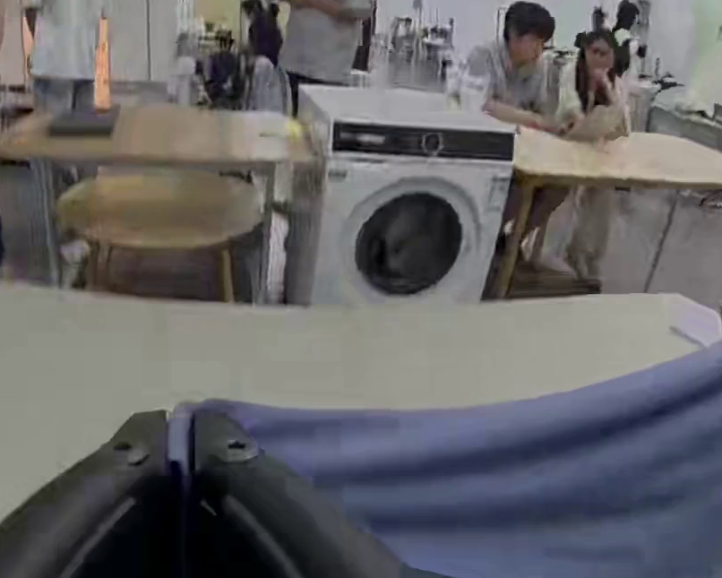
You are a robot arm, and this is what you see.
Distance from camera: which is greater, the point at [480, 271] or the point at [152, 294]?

the point at [152, 294]

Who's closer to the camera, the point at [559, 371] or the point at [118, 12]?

the point at [559, 371]

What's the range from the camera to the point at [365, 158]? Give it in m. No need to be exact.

1.4 metres

